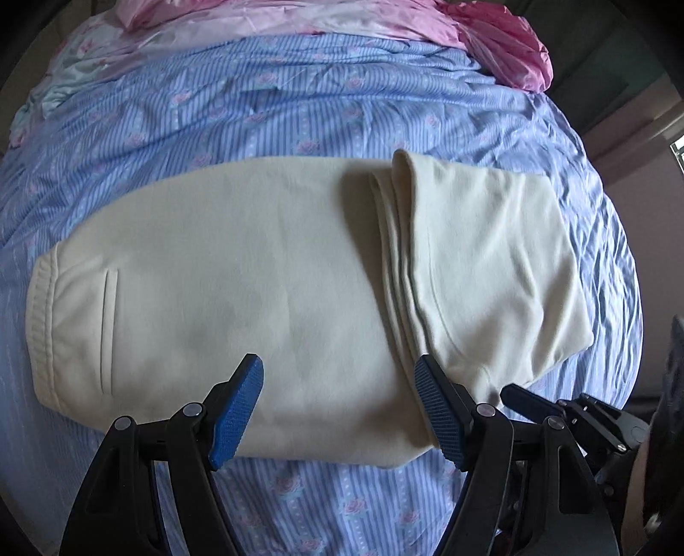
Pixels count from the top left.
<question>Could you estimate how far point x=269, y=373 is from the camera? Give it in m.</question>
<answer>It's 0.177 m away.</answer>
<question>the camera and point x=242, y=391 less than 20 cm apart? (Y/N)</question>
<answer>Y</answer>
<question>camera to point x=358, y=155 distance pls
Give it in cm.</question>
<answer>Depth: 23.1 cm.</answer>
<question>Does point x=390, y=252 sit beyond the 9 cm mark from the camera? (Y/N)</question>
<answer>Y</answer>
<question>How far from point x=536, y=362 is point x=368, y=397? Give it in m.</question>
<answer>Best guess: 0.201 m.</answer>
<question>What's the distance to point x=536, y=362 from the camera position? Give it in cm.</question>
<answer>I'd say 22.2 cm.</answer>
